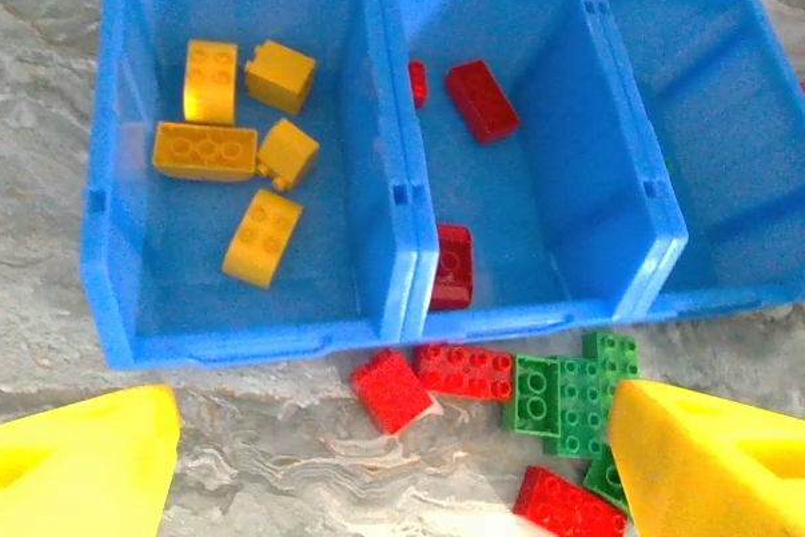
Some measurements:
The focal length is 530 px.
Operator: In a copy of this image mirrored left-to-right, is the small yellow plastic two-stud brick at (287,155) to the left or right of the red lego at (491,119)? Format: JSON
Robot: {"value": "right"}
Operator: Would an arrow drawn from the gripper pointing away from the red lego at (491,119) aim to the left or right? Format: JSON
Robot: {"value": "left"}
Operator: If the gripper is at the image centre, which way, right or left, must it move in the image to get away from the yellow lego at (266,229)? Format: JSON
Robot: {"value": "right"}
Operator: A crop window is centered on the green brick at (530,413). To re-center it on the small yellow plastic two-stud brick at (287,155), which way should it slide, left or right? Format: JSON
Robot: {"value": "left"}
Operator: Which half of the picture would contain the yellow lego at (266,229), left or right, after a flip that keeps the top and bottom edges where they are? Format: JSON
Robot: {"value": "right"}
